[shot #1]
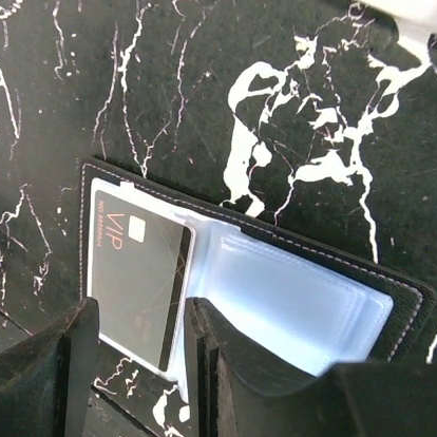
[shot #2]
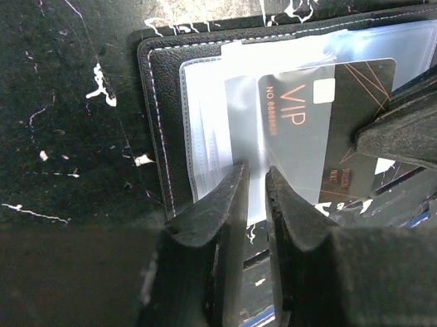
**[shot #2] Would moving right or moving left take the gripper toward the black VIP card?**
Right.

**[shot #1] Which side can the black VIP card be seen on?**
Left.

